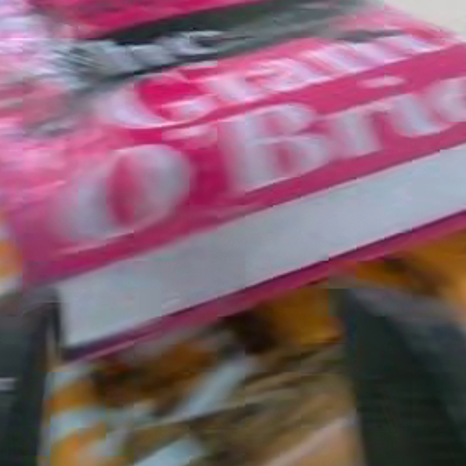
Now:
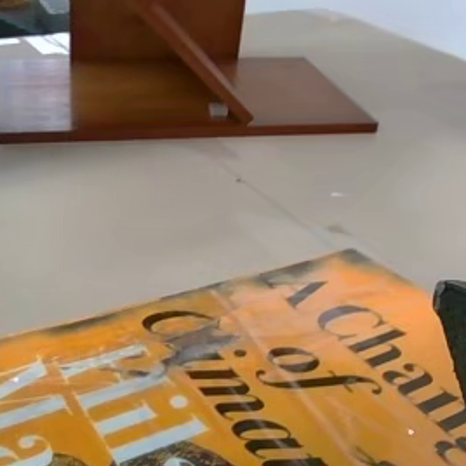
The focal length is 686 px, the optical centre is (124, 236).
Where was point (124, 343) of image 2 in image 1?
hidden
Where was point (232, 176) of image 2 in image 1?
out of view
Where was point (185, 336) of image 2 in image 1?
hidden
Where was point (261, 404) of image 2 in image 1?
hidden
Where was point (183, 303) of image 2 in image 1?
hidden
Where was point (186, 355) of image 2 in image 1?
hidden
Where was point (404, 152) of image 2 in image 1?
out of view
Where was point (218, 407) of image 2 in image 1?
hidden
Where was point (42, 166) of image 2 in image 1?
out of view
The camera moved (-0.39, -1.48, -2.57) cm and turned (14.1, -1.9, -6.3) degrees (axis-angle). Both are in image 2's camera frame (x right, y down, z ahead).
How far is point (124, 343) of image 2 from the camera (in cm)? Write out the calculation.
Same point in image 1: hidden, so can't triangulate
Depth ≈ 28.1 cm
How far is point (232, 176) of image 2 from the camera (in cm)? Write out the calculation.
Same point in image 1: out of view, so can't triangulate
Depth ≈ 46.3 cm
